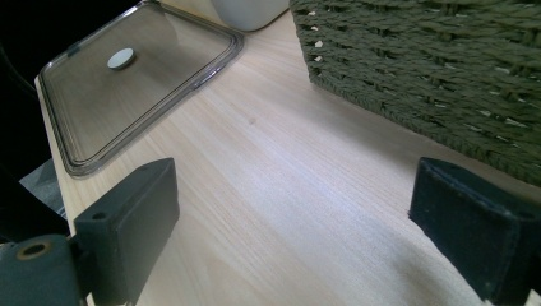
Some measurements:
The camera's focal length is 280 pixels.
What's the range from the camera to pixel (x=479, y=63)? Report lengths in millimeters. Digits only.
102
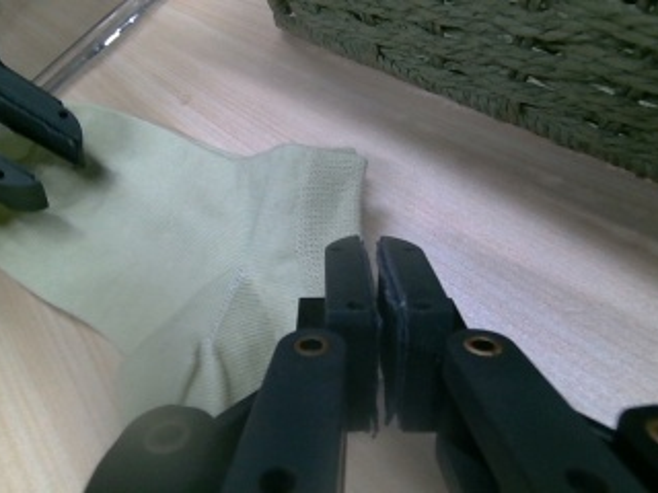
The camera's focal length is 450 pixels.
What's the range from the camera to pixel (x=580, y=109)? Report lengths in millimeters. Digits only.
116
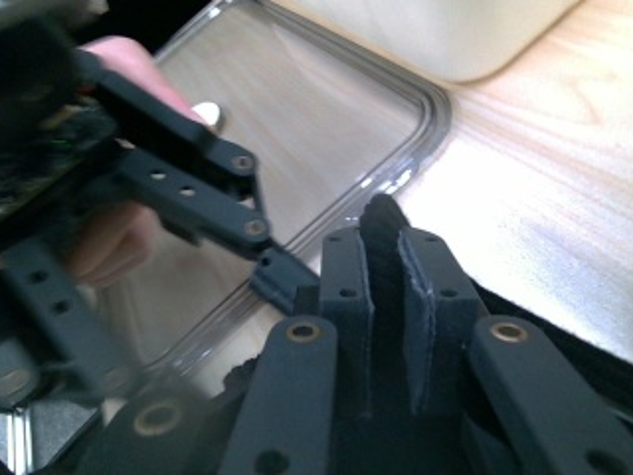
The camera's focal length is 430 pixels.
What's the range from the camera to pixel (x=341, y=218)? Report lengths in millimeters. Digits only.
192
